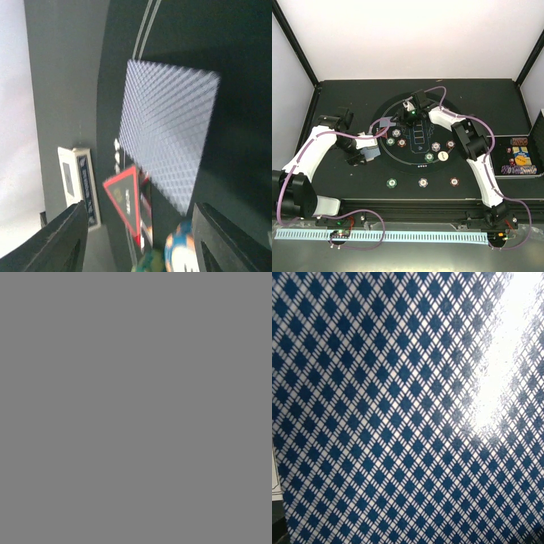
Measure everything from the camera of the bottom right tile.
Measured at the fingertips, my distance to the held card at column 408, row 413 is 5.2 centimeters.
